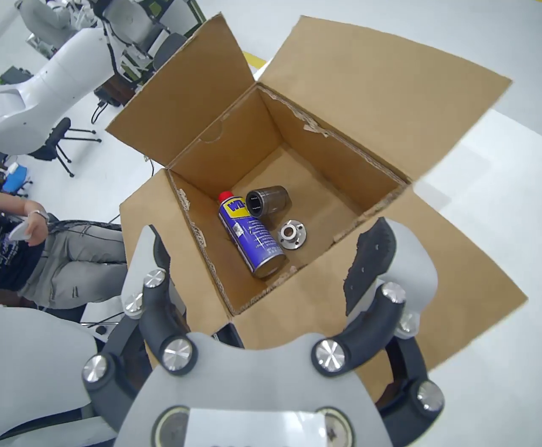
How much distance lies between the dark steel linear bearing near (268, 200) and the cardboard box near (381, 105), point to point? [metres]
0.214
Compute the norm of the vector from the spot at (469, 99) to the small silver flange near (292, 234). [metres]
0.292
distance from the spot at (62, 255) to the spot at (354, 279)? [metres]
1.096
